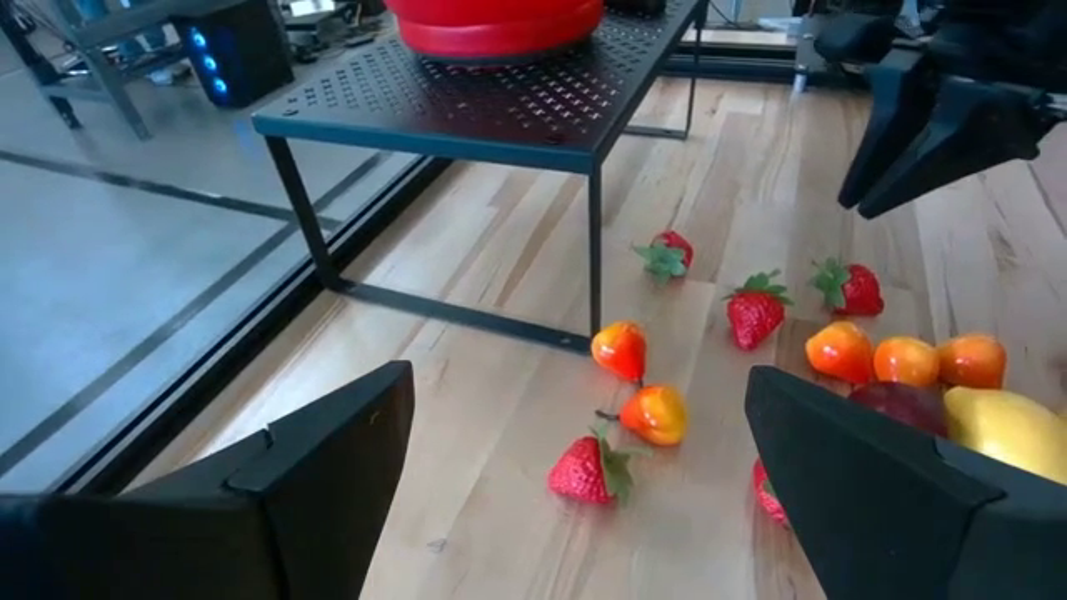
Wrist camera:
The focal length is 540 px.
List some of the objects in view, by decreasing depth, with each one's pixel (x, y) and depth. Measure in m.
1. red strawberry: [669, 254]; 0.370 m
2. red strawberry: [854, 289]; 0.335 m
3. red strawberry: [756, 309]; 0.324 m
4. black metal rack: [564, 112]; 0.288 m
5. red strawberry: [591, 472]; 0.253 m
6. yellow fruit: [1002, 425]; 0.241 m

